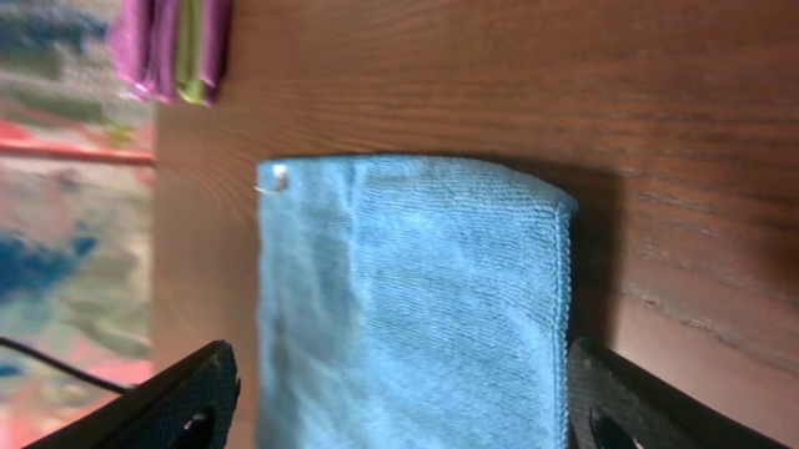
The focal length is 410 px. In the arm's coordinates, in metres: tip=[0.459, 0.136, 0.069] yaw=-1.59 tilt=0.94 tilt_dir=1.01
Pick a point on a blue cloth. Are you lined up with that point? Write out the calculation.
Blue cloth: at (415, 306)
Going straight down, the gripper lands at: (558, 322)
Error right in the image ≈ -0.081 m
Error up in the image ≈ -0.008 m (measured parallel to the ground, though from here the point appears above the landing spot)
Image right, in the arm's axes = (cos(yaw), sin(yaw)) = (cos(-1.59), sin(-1.59)) = (-0.019, -1.000)
Image up, in the arm's axes = (-sin(yaw), cos(yaw)) = (1.000, -0.019)
Move = error right * image right + error up * image up = -0.081 * (-0.019, -1.000) + (-0.008) * (1.000, -0.019) = (-0.006, 0.081) m
Target = tip + move = (0.459, 0.136) + (-0.006, 0.081) = (0.453, 0.217) m
Length of the move = sqrt((-0.006)^2 + 0.081^2) = 0.081 m
Lined up (within 0.02 m)? 0.081 >= 0.02, so no
